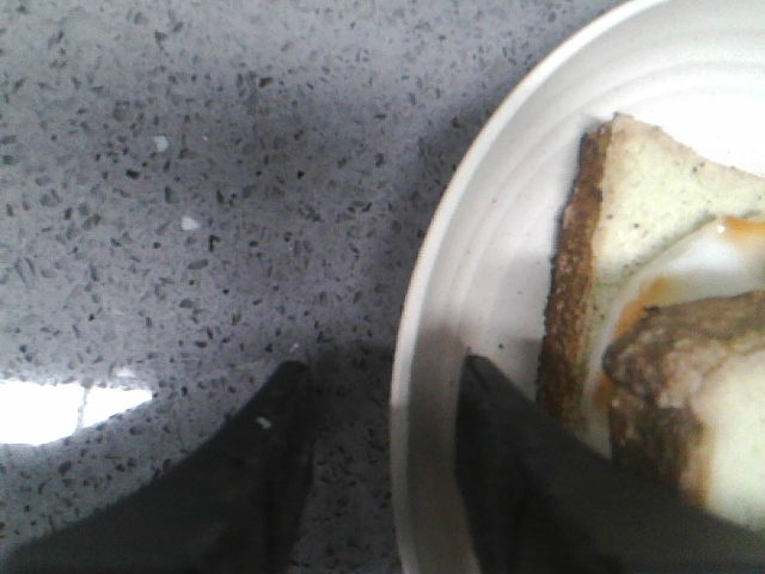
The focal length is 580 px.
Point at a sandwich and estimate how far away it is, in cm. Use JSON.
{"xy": [660, 251], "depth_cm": 12.0}
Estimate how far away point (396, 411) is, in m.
0.103
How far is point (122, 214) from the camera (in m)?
0.119
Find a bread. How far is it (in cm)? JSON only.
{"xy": [643, 190], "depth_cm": 12.5}
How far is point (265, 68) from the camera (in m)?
0.127
